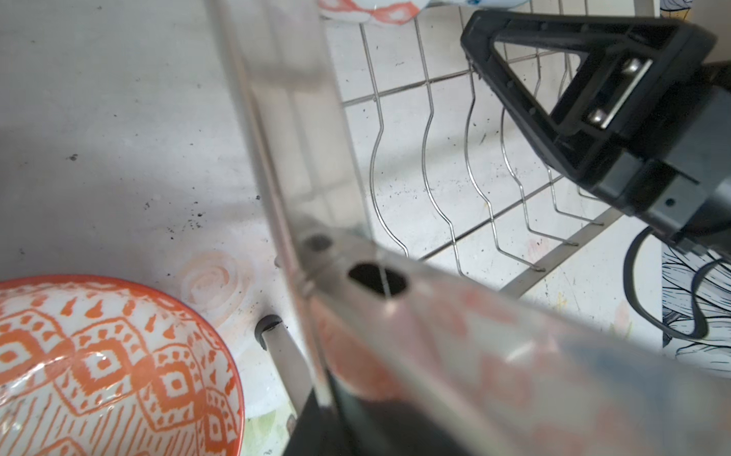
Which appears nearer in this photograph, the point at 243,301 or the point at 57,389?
the point at 57,389

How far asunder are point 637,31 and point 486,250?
17.8cm

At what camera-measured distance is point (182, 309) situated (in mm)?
127

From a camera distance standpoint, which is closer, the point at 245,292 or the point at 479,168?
the point at 245,292

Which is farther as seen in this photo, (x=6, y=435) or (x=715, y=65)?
(x=6, y=435)

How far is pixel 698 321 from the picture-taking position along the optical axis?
525mm

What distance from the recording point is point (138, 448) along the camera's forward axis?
16.4 cm

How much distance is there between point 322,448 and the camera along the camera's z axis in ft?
0.213

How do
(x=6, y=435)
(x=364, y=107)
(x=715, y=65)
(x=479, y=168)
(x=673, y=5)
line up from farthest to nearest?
(x=673, y=5) > (x=479, y=168) > (x=364, y=107) > (x=6, y=435) > (x=715, y=65)

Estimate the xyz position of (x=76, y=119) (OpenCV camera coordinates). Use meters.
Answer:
(-0.123, -0.044, 0.145)

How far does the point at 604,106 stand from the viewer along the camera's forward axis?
0.450 feet

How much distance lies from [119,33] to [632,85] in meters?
0.219

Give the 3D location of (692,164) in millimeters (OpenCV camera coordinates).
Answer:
(111, -21, 113)

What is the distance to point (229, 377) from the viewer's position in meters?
0.139

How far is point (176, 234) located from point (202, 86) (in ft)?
0.228

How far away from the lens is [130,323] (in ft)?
0.505

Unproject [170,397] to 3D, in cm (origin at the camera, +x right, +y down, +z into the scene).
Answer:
(-8.7, 7.0, 16.5)

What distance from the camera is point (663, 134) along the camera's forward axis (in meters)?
0.119

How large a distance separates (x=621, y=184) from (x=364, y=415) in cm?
12.5

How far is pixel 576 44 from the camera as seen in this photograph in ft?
0.467

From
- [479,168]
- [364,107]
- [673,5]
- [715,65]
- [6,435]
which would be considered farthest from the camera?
[673,5]

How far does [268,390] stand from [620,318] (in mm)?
428

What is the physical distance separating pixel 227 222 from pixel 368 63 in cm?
12.2
